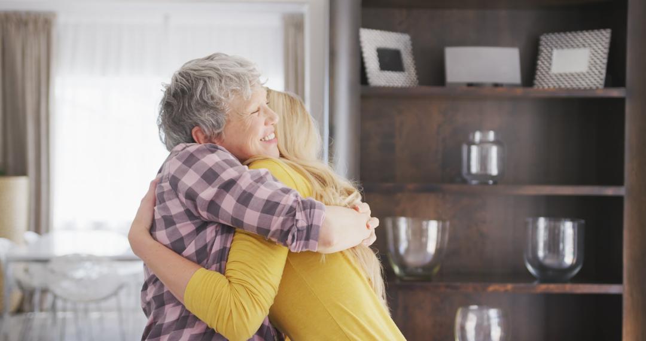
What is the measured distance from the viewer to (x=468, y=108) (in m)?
2.39

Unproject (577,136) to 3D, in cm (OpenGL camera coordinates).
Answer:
(97, 13, -239)

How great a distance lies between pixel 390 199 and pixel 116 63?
13.8ft

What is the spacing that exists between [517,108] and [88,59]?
15.0 ft

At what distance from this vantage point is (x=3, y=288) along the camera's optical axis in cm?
518

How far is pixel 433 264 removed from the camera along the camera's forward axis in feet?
6.93

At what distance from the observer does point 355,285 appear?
110 centimetres

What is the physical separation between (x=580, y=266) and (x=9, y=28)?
5.48 m

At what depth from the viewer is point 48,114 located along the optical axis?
5.80 metres

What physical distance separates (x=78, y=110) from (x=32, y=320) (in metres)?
1.94

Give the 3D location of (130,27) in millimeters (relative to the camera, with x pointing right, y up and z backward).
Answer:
(-1793, 1331, -5805)

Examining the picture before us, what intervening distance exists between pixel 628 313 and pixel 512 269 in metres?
0.43

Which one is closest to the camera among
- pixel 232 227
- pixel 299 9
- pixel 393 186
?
pixel 232 227

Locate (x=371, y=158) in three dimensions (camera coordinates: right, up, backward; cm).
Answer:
(18, 5, -237)

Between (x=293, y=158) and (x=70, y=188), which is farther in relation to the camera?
(x=70, y=188)

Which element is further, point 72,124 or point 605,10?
point 72,124

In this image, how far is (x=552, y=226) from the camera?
6.95 feet

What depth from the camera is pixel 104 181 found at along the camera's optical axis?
5.82m

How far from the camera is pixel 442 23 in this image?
239cm

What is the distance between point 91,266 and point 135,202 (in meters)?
1.73

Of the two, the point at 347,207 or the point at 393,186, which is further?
the point at 393,186

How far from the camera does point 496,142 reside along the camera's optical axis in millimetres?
2213

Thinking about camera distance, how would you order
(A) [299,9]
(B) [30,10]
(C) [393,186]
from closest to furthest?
(C) [393,186], (A) [299,9], (B) [30,10]
